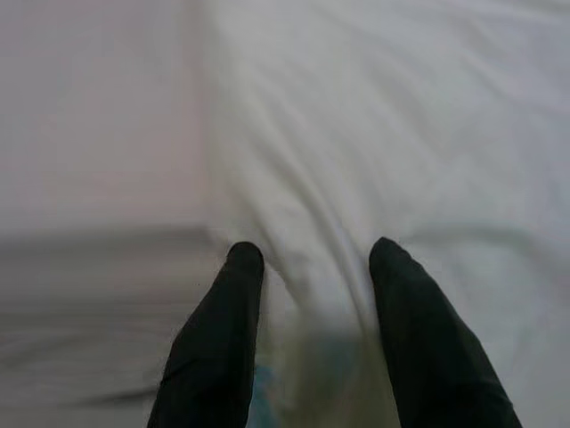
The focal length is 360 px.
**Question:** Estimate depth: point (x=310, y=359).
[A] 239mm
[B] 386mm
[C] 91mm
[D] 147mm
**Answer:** C

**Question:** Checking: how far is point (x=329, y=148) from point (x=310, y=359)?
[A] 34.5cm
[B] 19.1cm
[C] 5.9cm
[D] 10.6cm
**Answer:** C

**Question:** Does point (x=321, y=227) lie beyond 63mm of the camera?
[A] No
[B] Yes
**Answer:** B

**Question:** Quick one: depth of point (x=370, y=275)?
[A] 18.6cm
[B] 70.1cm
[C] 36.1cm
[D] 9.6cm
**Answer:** D

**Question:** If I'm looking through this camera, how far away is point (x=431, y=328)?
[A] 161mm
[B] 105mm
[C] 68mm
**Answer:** C

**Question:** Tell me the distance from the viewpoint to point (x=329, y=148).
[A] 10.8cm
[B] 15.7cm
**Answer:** A

